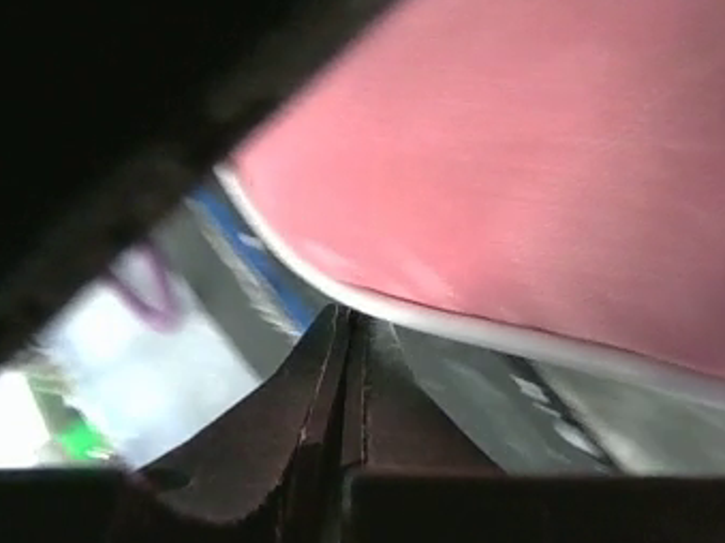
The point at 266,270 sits 229 millimeters from the camera.
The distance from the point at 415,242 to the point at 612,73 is 55 millimeters.
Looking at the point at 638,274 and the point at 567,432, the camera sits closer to the point at 638,274.
